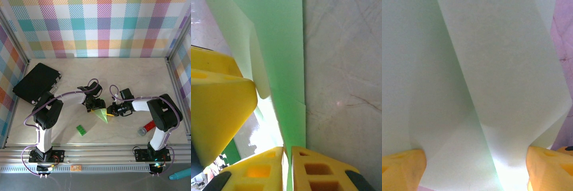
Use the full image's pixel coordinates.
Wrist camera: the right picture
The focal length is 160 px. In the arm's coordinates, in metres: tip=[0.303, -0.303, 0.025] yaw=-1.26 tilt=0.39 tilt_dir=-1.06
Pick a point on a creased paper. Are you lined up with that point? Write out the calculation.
Creased paper: pixel (486, 79)
Going straight down, the gripper lands at: (469, 149)
Error right in the image ≈ 0.010 m
Error up in the image ≈ 0.044 m
Image right, in the arm's axes = (cos(yaw), sin(yaw)) = (cos(-1.26), sin(-1.26)) = (0.306, -0.952)
Image up, in the arm's axes = (-sin(yaw), cos(yaw)) = (0.952, 0.306)
Move = error right × image right + error up × image up = 0.010 × (0.306, -0.952) + 0.044 × (0.952, 0.306) = (0.045, 0.004) m
New position = tip + move = (0.303, -0.303) + (0.045, 0.004) = (0.348, -0.299) m
Length of the move = √(0.045² + 0.004²) = 0.045 m
Lined up (within 0.02 m)? 0.045 ≥ 0.02, so no
